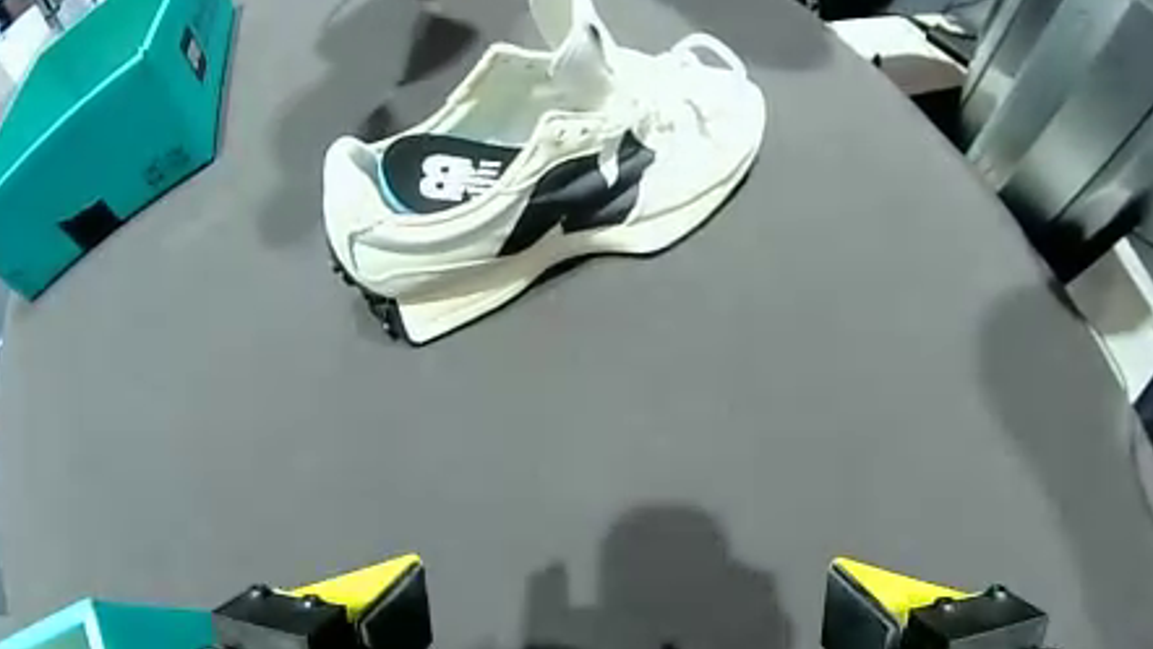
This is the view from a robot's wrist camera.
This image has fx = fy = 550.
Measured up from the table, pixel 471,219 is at 8 cm.
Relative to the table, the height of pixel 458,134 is 8 cm.
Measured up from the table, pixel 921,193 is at 0 cm.
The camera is 29 cm above the table.
